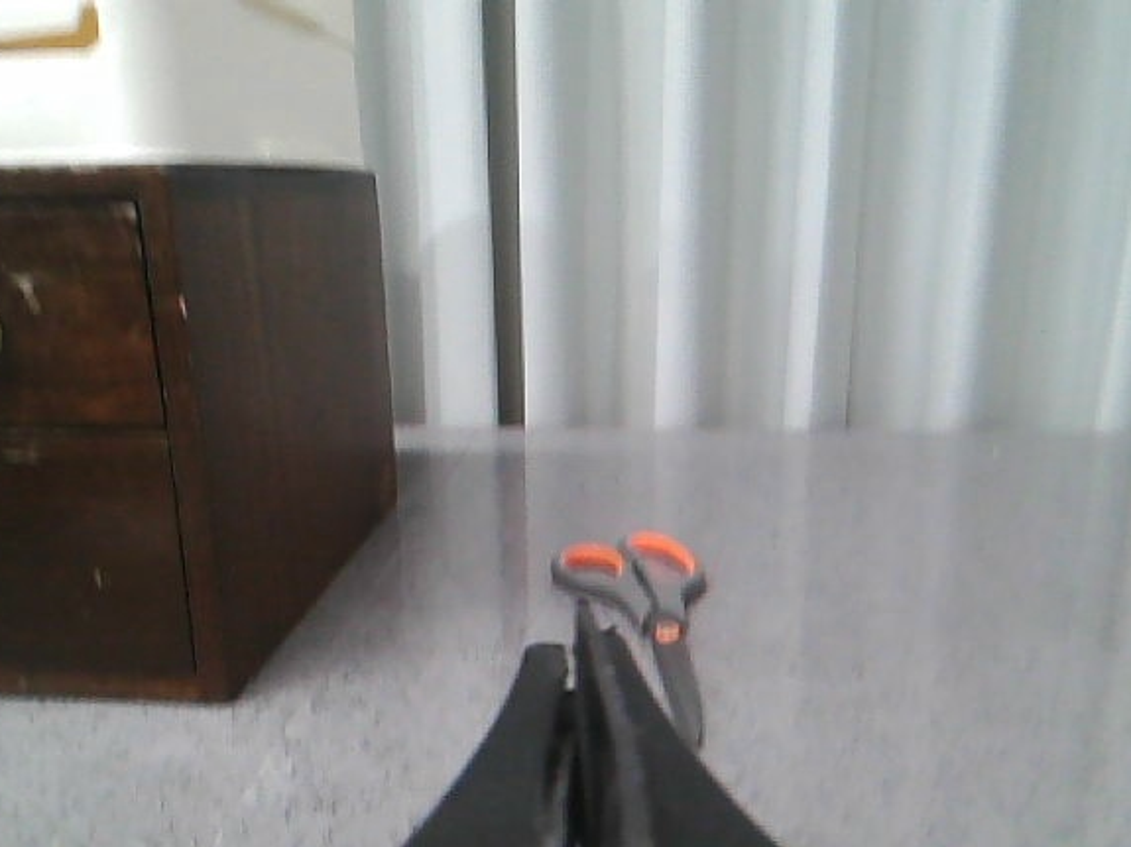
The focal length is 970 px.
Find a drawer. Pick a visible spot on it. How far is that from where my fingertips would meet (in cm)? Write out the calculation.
Where the fingertips would meet: at (587, 714), depth ≈ 11.7 cm
Drawer: at (54, 266), depth ≈ 35.4 cm
Ahead = object depth − fingertip depth = 35.4 − 11.7 = 23.7 cm
Right of the fingertips ≈ -18.7 cm
Down from the fingertips ≈ -9.8 cm
Distance = √(ahead² + right² + down²) = √(23.7² + (-18.7)² + (-9.8)²) = 31.7 cm
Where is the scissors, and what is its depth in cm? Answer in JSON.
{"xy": [650, 574], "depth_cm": 50.1}
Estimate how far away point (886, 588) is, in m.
0.507
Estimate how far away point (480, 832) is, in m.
0.074
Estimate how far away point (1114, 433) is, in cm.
79.3
